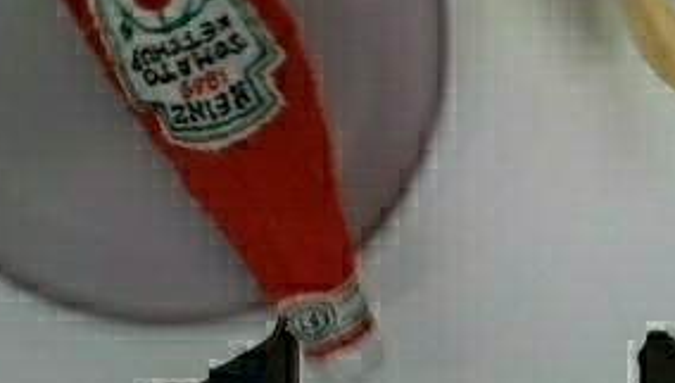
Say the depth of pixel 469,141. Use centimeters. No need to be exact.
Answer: I'd say 31 cm.
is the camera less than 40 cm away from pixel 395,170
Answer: Yes
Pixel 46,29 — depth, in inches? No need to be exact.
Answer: Looks like 12 in.
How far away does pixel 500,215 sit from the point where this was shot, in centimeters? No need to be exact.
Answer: Pixel 500,215 sits about 30 cm away.
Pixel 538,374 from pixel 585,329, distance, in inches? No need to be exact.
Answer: That's roughly 1 in.
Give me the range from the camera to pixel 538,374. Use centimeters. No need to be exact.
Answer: I'd say 29 cm.
